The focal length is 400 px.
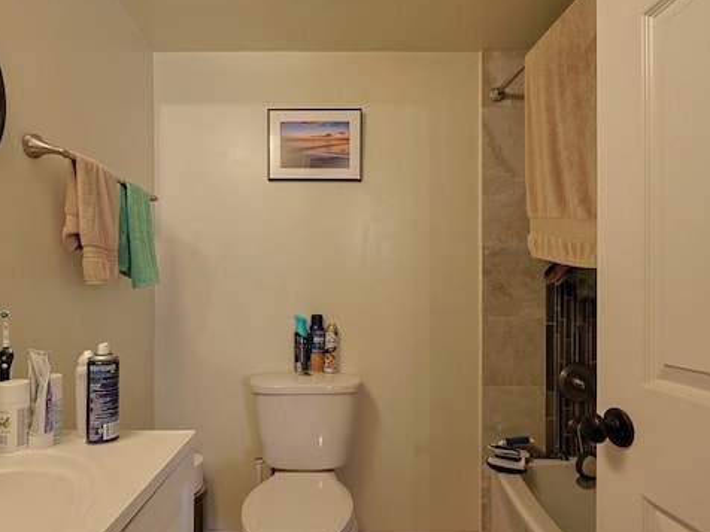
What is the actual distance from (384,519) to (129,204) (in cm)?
156

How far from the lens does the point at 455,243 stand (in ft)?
5.70

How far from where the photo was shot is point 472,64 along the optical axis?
1776 mm

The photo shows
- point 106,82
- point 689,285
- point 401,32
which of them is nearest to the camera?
point 689,285

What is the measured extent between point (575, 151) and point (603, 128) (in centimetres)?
51

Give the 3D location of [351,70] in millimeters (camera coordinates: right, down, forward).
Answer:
(-22, -823, 1741)

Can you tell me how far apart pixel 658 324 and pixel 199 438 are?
1636 millimetres

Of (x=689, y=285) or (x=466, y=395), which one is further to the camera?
(x=466, y=395)

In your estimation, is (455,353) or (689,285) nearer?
(689,285)

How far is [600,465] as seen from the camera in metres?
0.77

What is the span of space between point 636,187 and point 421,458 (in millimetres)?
1370

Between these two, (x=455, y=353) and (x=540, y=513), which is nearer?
(x=540, y=513)

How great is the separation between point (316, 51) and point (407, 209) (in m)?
0.77

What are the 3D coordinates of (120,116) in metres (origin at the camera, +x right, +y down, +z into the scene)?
(-0.83, -0.52, 1.40)

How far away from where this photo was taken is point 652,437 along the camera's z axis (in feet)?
2.10

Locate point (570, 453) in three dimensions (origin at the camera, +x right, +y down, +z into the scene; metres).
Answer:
(0.89, 0.79, 1.68)

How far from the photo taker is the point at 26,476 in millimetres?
605

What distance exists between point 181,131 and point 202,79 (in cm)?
24

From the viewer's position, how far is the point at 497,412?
1.66 meters

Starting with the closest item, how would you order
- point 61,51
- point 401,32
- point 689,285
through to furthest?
point 689,285 < point 61,51 < point 401,32

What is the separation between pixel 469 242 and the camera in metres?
1.74

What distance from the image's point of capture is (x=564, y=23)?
50.6 inches

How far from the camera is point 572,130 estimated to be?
127cm
